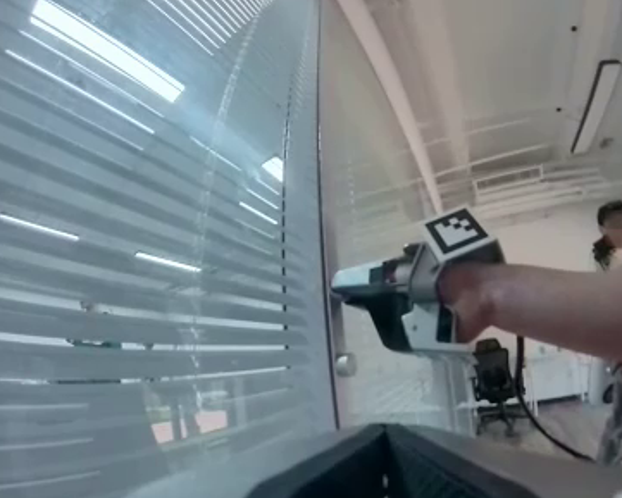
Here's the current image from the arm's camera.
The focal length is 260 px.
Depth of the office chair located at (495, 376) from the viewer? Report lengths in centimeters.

Maybe 209.6 cm.

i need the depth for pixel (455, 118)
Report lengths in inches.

Looks like 94.7 in.

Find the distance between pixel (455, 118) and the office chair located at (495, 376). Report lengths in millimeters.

Around 2835 mm.

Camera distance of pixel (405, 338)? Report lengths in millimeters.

It's 264 mm away.

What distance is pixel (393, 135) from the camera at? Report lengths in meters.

It's about 1.189 m away.

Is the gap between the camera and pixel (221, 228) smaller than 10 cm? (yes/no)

No

